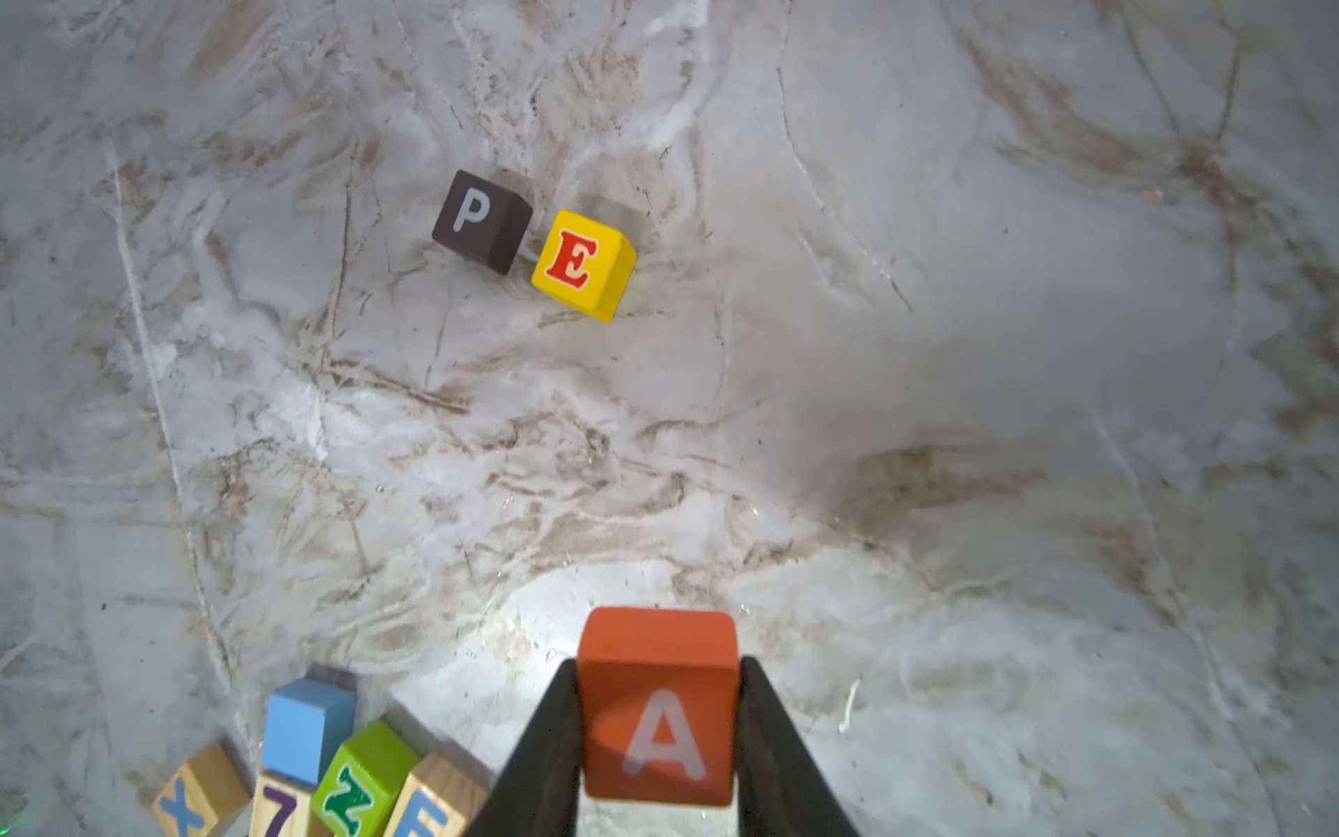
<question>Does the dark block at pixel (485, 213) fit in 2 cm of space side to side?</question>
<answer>no</answer>
